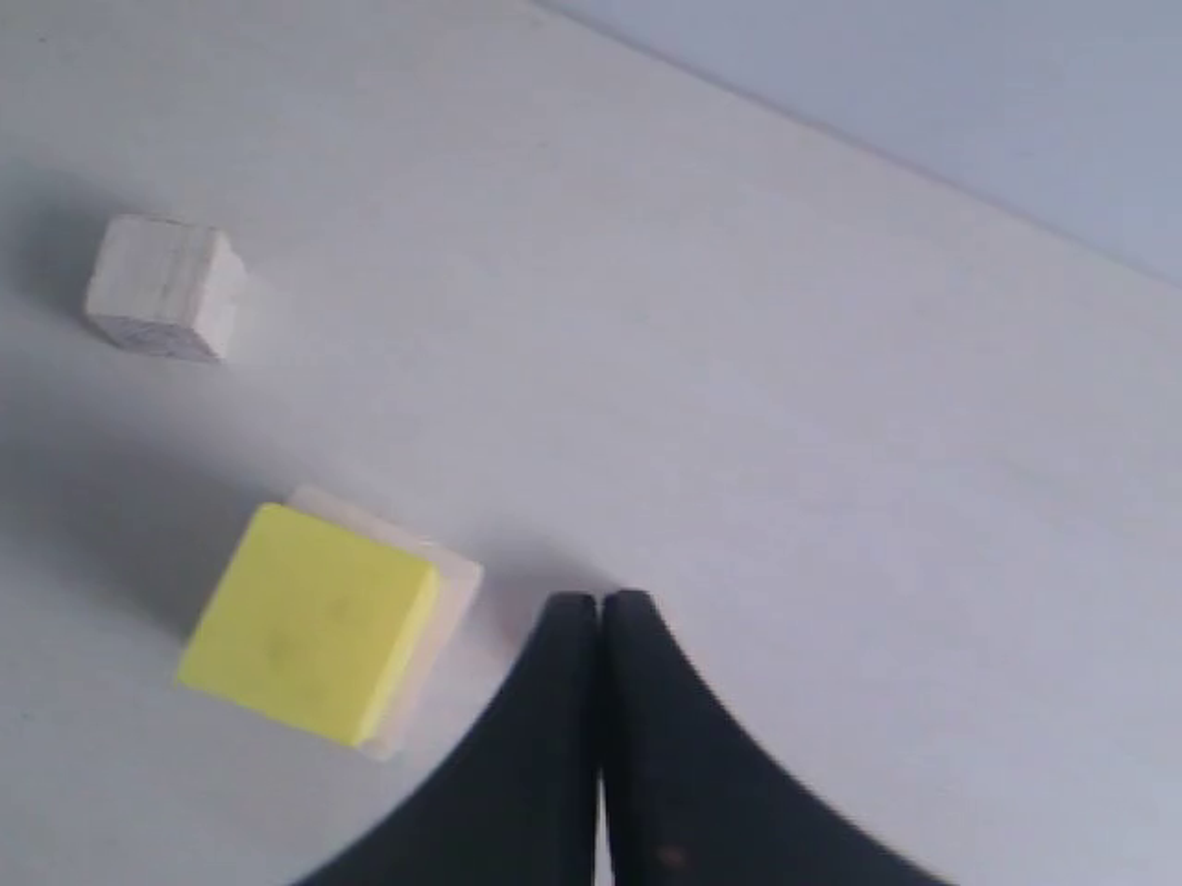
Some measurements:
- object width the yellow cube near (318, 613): 65 millimeters
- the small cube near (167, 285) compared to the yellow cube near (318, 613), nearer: The yellow cube
